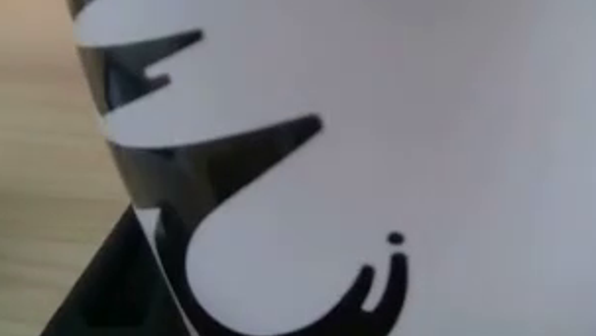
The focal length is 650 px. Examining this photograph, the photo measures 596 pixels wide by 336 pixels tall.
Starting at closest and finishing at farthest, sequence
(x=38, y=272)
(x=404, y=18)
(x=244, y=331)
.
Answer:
(x=404, y=18), (x=244, y=331), (x=38, y=272)

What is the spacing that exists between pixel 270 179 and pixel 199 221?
0.011 m

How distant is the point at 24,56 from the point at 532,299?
36.2 centimetres

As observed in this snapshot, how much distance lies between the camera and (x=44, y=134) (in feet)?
0.984

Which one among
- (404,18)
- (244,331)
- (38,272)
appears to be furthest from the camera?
(38,272)

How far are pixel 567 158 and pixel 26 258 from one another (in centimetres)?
21.7

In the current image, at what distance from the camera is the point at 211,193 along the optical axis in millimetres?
65

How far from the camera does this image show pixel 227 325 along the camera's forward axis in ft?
0.245

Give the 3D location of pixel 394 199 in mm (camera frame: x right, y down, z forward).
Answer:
(9, 3, 60)

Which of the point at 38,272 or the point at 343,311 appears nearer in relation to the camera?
the point at 343,311

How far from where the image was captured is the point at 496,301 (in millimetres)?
65

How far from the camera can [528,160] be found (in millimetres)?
57

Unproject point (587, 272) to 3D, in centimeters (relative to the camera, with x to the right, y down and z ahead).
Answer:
(3.0, 1.1, 6.6)

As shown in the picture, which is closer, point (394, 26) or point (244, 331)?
point (394, 26)

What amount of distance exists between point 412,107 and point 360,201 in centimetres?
1.1

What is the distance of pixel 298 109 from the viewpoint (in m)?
0.057

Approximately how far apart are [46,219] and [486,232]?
0.222 m

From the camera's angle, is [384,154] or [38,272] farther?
[38,272]

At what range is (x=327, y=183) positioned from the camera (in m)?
0.060

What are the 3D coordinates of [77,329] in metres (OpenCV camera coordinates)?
(-0.027, 0.020, 0.081)

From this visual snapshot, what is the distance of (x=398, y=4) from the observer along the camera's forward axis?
5.1 cm

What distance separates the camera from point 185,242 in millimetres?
71
